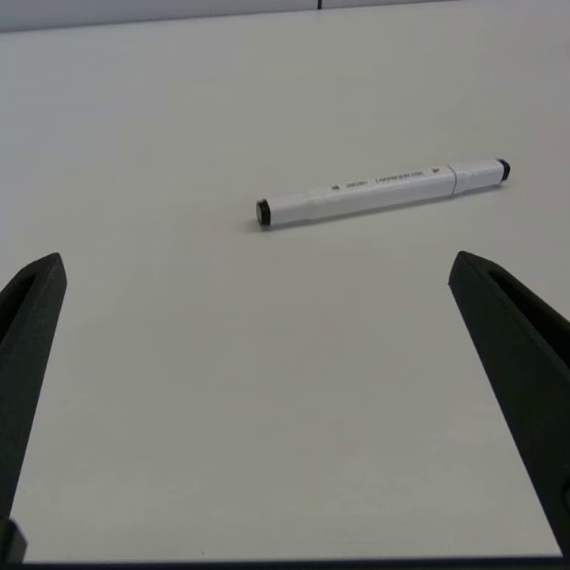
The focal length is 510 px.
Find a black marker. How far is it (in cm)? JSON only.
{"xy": [382, 191], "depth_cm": 29.0}
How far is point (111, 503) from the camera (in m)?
0.181
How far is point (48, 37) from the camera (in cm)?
56.8
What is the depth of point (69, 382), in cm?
22.3
